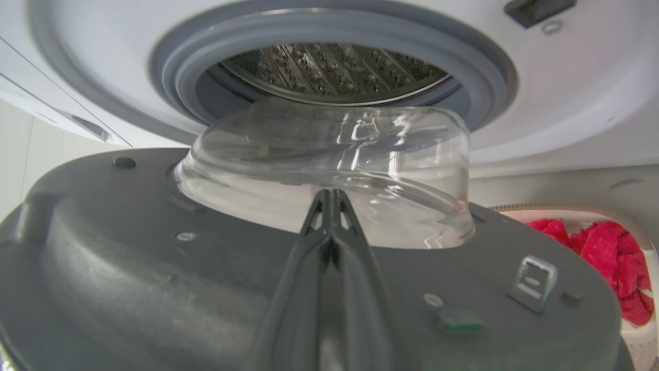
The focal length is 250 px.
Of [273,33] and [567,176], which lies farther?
[567,176]

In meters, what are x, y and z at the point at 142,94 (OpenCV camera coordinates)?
(-0.176, -0.085, 0.240)

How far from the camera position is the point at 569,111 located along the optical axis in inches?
8.71

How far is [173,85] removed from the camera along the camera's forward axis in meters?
0.21

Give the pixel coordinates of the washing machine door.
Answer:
(128, 288)

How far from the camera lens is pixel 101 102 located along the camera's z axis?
0.24 meters

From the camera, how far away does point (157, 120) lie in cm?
31.2

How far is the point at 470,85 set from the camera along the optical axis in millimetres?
199

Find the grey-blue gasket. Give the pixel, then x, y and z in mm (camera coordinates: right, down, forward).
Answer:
(175, 77), at (-119, -83, 199)

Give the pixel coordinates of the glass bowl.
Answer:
[330,154]

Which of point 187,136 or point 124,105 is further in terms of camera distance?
point 187,136

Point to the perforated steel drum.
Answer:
(330,71)

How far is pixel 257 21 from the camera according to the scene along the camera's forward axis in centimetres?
14.2

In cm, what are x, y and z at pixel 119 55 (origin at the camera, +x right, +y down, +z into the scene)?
(-14.5, -8.9, 17.4)

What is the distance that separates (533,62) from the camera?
165 millimetres

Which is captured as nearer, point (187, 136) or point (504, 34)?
point (504, 34)

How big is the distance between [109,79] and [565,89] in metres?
0.37

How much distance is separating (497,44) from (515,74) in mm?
47

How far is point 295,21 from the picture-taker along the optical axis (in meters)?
0.14

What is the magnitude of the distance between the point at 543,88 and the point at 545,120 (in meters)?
0.07
